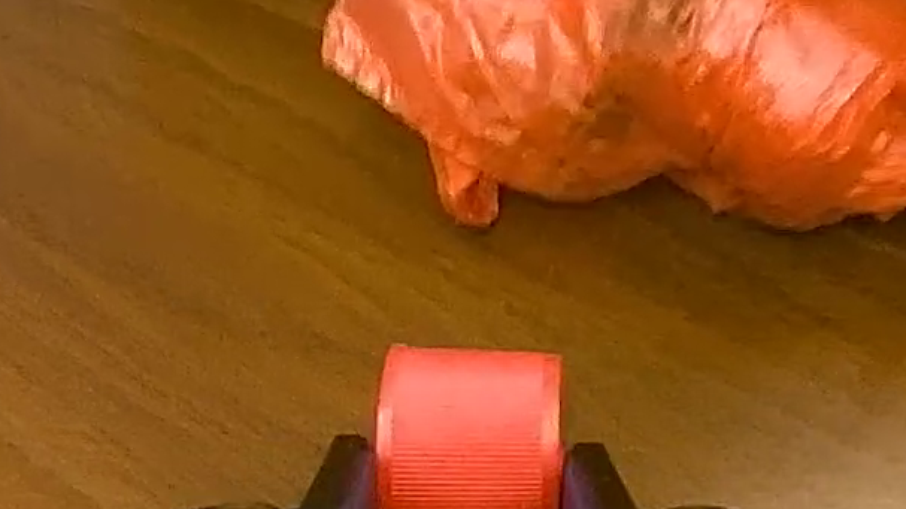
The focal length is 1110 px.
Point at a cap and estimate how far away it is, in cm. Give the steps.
Pixel: (467, 451)
Edge pixels: (373, 450), (564, 450)
Apparent span = 564 - 373 = 191 px
Actual span ~ 2.5 cm
Distance from the camera = focal length * actual span / apparent span = 1110 * 2.5 / 191 = 14.5 cm
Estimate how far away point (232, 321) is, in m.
0.26
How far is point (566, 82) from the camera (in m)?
0.23
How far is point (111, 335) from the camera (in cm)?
26.7
